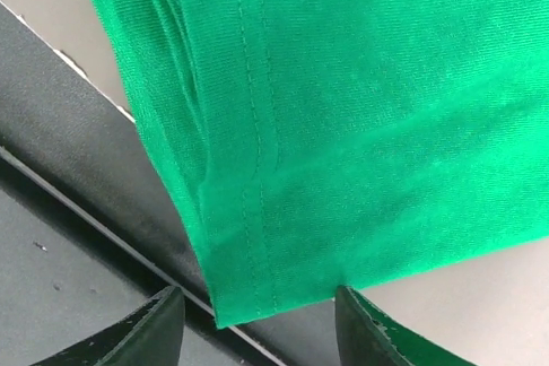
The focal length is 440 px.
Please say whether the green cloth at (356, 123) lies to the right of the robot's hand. Yep.
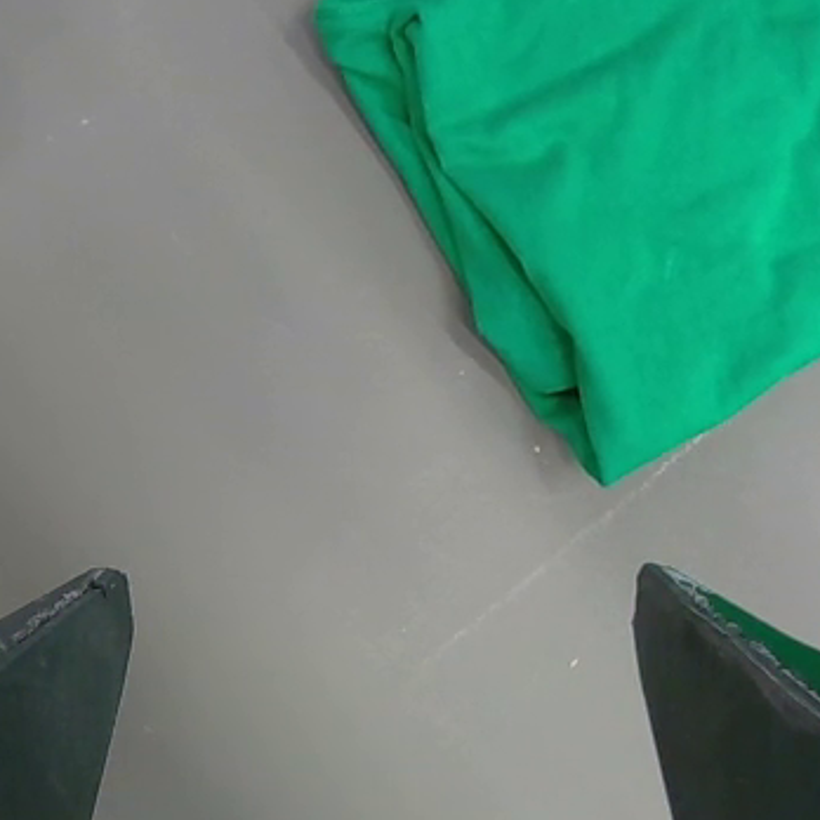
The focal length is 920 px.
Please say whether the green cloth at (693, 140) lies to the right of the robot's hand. Yep.
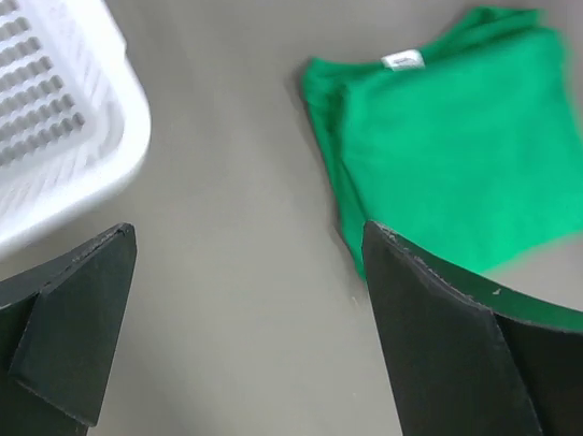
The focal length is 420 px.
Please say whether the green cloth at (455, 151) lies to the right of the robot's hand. Yep.
